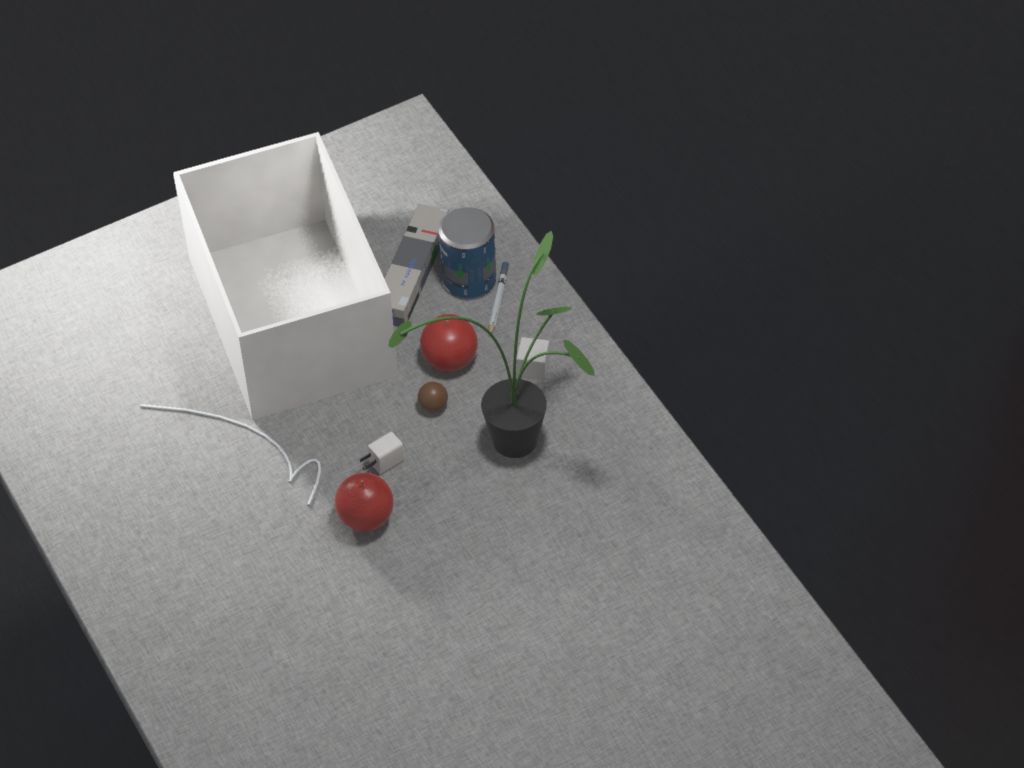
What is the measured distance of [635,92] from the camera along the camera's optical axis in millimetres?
4665

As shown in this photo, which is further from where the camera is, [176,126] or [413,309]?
[176,126]

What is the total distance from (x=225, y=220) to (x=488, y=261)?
36.7 centimetres

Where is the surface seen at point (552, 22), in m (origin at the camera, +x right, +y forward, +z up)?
(0.076, 4.783, 0.680)

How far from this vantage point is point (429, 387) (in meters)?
3.286

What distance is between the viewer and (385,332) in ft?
10.735

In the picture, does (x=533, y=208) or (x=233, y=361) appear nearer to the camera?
(x=233, y=361)

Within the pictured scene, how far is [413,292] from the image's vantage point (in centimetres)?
339.7

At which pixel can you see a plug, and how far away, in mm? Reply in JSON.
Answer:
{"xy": [384, 453], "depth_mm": 3225}

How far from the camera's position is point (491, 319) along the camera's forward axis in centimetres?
339.4

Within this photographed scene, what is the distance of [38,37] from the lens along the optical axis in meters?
4.786

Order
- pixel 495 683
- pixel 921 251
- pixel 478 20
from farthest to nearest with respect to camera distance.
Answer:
1. pixel 478 20
2. pixel 921 251
3. pixel 495 683

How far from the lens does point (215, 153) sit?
4.592 m

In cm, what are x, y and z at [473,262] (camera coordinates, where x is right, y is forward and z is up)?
(-5.1, 336.6, 16.1)

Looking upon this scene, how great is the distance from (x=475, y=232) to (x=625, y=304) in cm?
102.9

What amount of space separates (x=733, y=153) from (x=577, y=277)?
0.404 meters

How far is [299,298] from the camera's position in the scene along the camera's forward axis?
343.1cm

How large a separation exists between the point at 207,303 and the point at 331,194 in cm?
22.4
